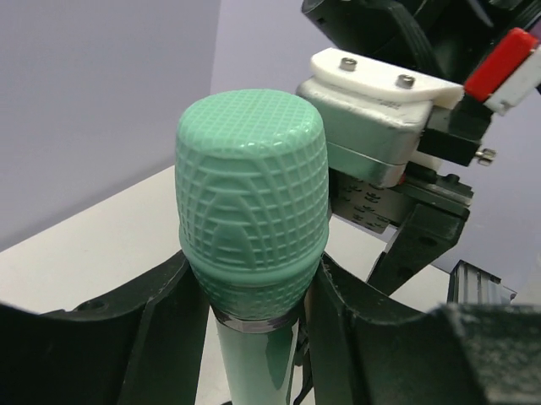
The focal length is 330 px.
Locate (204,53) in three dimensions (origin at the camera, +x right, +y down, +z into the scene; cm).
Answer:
(-15.3, -36.3, 78.4)

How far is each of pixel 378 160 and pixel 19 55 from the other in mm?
544

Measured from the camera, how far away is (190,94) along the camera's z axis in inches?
31.96

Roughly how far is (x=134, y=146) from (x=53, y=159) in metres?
0.18

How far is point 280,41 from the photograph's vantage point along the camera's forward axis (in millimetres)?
739

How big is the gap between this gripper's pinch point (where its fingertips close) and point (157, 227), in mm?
560

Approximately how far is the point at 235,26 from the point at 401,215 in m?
0.75

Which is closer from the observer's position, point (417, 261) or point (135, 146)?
point (417, 261)

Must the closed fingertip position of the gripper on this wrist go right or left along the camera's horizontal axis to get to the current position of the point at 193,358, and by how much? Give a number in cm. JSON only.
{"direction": "left", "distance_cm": 2.1}

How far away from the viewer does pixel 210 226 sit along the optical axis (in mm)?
79

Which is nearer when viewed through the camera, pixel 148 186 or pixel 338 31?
pixel 338 31

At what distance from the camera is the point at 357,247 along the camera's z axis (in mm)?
742

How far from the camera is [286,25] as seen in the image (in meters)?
0.72

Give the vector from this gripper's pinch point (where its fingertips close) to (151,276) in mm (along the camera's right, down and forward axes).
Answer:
(-29, 3, -53)

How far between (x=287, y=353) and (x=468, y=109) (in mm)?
113

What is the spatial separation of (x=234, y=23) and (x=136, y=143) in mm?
359

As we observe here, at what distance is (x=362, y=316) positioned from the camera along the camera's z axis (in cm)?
6.3

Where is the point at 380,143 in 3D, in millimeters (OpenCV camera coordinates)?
(34, -19, 101)

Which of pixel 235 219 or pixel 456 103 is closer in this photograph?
pixel 235 219

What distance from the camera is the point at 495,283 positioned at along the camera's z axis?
74.4cm

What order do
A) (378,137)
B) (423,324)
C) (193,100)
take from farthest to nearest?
1. (193,100)
2. (378,137)
3. (423,324)

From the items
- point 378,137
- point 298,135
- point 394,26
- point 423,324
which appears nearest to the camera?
point 423,324

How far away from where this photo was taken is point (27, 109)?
0.49 metres

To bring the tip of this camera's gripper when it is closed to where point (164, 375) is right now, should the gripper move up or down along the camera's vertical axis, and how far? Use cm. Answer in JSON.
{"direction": "down", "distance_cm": 2.5}

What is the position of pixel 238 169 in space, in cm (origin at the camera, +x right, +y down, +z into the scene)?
(-0.6, -0.8, 7.0)

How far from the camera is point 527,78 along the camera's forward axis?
9.5 cm

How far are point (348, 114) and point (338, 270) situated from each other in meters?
0.05
